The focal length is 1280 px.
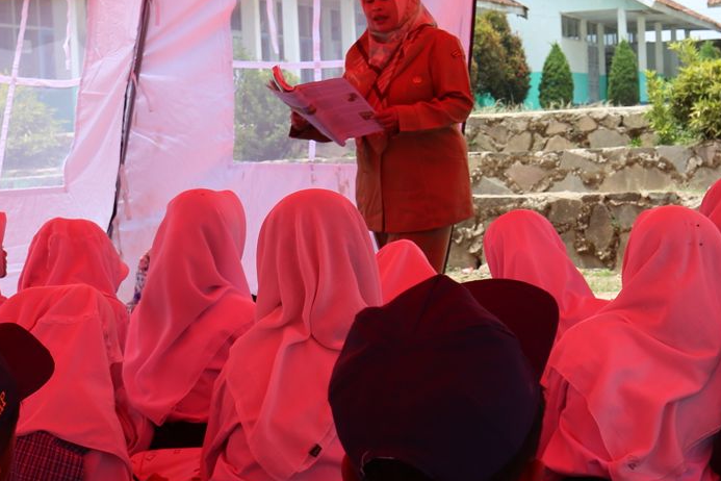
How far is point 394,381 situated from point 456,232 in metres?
8.08

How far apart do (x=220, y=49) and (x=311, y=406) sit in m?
4.61

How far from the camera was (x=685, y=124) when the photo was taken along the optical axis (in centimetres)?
1030

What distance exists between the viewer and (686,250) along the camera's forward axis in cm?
272

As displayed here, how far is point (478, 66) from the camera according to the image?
14.9m

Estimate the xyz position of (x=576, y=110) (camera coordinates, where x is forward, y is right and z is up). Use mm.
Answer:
(10841, 1851, 1107)

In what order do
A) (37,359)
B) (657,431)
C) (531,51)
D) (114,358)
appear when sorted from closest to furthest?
1. (37,359)
2. (657,431)
3. (114,358)
4. (531,51)

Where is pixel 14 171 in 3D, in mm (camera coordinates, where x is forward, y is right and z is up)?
(6760, -1794, 362)

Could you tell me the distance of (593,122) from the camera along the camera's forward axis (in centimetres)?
1062

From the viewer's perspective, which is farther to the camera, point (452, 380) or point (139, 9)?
point (139, 9)

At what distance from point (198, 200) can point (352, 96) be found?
114 cm

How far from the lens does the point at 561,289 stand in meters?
3.72

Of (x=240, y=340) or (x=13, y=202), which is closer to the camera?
(x=240, y=340)

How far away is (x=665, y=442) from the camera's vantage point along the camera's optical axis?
265 cm

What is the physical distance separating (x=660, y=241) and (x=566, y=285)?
1028 millimetres

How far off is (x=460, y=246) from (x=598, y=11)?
401 inches

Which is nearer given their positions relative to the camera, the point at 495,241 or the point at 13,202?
the point at 495,241

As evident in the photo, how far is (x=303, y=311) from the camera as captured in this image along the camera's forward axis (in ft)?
9.20

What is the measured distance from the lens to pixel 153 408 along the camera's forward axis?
3.44 meters

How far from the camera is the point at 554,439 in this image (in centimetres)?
281

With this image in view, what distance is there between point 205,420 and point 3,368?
1.97 metres

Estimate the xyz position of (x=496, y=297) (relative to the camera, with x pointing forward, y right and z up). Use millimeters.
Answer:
(3190, 341, -141)

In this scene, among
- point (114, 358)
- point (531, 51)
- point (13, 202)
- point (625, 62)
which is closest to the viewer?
point (114, 358)
